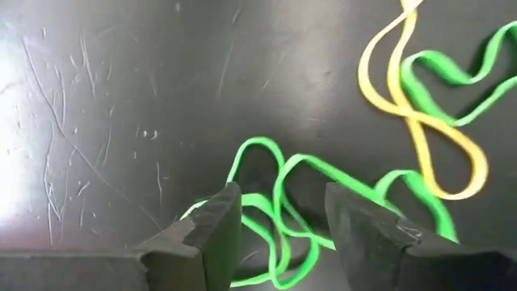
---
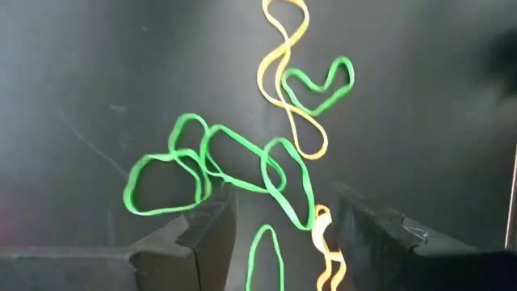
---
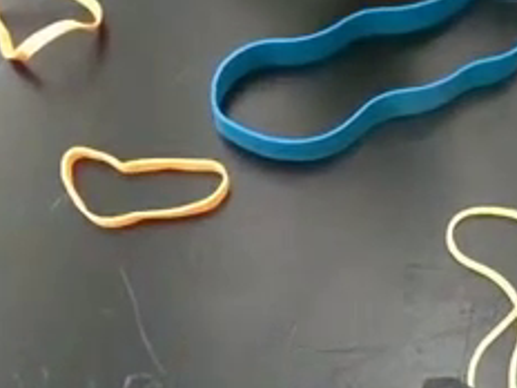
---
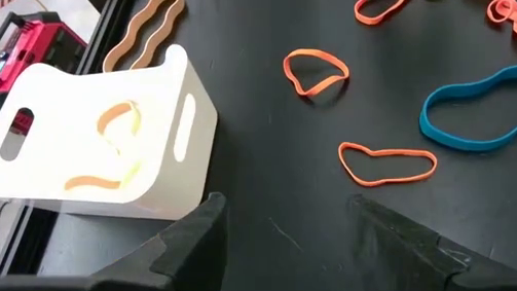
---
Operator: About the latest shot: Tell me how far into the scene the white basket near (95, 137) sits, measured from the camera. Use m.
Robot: 0.362 meters.
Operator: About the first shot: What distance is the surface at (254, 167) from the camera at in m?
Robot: 0.129 meters.
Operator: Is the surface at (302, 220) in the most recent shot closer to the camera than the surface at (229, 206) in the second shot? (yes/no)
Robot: No.
